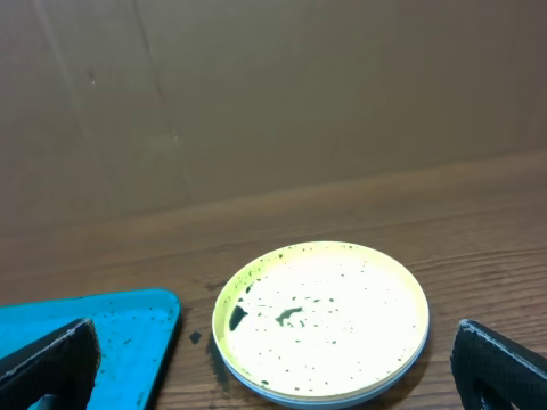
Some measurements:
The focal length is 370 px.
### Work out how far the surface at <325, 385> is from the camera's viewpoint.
about 10.7 inches

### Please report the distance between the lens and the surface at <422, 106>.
about 22.2 inches

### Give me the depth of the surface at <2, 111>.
about 22.9 inches

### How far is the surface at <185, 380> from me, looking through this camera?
about 12.3 inches

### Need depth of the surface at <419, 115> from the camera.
about 22.5 inches

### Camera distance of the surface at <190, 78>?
about 21.8 inches

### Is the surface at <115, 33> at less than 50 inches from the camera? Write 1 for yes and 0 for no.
1

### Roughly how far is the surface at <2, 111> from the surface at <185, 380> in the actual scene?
about 21.2 inches

